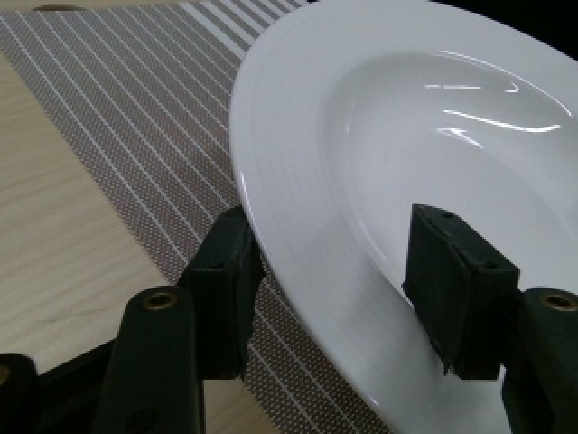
- For this image, determine the depth of the plate at (463, 136). (in centimetres)
- 18.2 cm
- how far away is pixel (441, 185) from the camera in this shot
(in centimetres)
- 16.8 cm
- does pixel (333, 22) exceed 8.4 cm in distance from the camera
Answer yes or no.
- yes
- What distance separates pixel (56, 319) from the camera? (in centimetres)
- 16.4 cm
- Range to pixel (376, 214)? (in centimetres)
- 14.6 cm
- ok so pixel (564, 357) and pixel (233, 252), which one is further away from the camera in this shot
- pixel (233, 252)
- depth of pixel (83, 319)
(in centimetres)
- 16.7 cm
- I'd like to know the distance between pixel (333, 22) and the plate at (463, 136). (in centimetres)
- 8.0 cm
